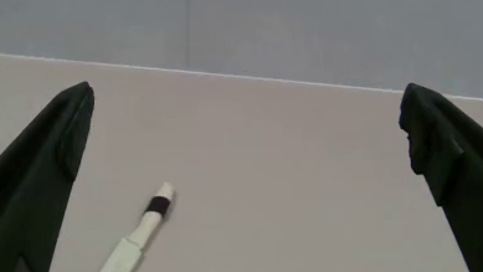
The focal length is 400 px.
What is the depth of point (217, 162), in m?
0.50
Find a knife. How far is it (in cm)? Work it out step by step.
Pixel: (130, 247)
Edge pixels: (115, 247), (140, 262)
Apparent span = √((140 - 115)² + (262 - 247)²) = 29 px
Physical span ≈ 2.8 cm
Depth = focal length × physical span / apparent span = 400 × 2.8 / 29 = 38.6 cm
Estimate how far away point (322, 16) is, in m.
0.73
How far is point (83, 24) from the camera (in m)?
0.84
